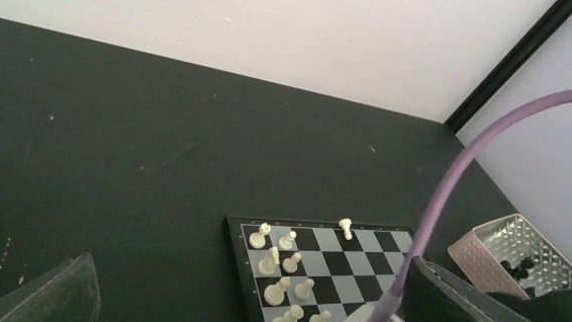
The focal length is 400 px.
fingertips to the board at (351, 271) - 0.39 metres
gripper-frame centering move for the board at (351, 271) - right: 0.11 metres, then down: 0.25 metres
